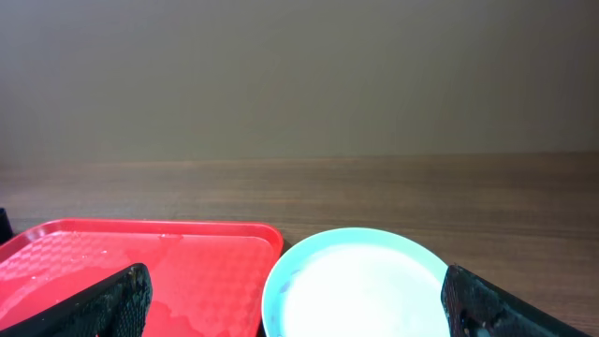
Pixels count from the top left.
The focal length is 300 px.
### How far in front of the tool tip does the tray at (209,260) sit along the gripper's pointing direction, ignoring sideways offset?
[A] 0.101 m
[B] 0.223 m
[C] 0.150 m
[B] 0.223 m

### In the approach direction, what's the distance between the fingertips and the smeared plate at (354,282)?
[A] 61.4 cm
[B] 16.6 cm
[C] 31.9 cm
[B] 16.6 cm

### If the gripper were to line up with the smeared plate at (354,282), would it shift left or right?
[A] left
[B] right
[B] right

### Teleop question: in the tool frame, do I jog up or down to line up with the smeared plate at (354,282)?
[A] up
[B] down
[B] down

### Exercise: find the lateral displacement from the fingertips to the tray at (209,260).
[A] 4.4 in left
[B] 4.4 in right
[A] 4.4 in left

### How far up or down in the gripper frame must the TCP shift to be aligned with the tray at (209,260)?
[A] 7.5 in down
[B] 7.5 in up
[A] 7.5 in down

